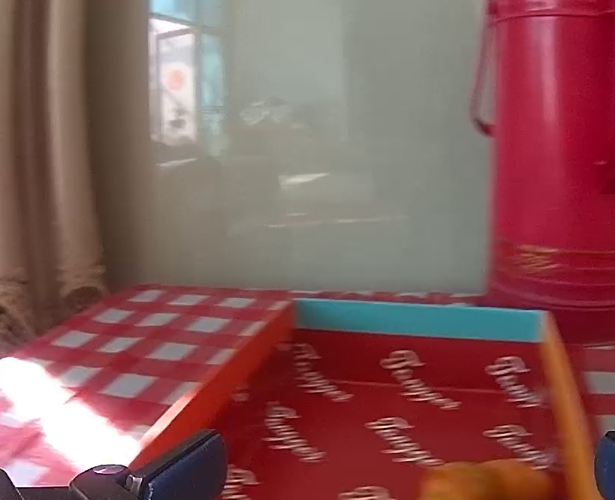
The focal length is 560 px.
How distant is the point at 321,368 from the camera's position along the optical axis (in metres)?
0.377

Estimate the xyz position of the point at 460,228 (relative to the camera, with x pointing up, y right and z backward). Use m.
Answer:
(0.024, 0.160, -0.575)

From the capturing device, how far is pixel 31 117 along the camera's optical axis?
0.610 m

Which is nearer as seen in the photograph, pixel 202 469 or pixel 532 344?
pixel 202 469

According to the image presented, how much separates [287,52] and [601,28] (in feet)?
1.133

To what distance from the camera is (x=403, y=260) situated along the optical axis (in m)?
0.601

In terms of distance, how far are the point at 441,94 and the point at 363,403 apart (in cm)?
34.9

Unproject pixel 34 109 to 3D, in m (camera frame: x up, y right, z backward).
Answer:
(0.173, -0.337, -0.612)

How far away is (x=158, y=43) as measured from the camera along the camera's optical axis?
642 mm

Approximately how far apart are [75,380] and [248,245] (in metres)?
0.296

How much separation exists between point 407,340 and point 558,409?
0.128 m

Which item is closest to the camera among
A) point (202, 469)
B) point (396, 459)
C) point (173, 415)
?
point (202, 469)

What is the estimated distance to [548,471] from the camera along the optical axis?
249 millimetres

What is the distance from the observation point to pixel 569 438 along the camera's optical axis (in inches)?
8.22

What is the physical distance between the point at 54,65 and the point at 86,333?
0.323 m

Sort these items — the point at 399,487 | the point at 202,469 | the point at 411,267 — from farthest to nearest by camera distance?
the point at 411,267 > the point at 399,487 > the point at 202,469

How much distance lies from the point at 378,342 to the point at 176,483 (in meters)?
0.266

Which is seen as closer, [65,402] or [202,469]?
[202,469]

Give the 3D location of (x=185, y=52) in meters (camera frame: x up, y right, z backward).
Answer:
(0.235, -0.152, -0.633)

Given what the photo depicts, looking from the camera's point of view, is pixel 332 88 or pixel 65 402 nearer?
pixel 65 402

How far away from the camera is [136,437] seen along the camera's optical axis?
0.319m

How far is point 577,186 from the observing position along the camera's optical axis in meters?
0.389

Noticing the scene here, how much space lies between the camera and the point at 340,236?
0.619 meters
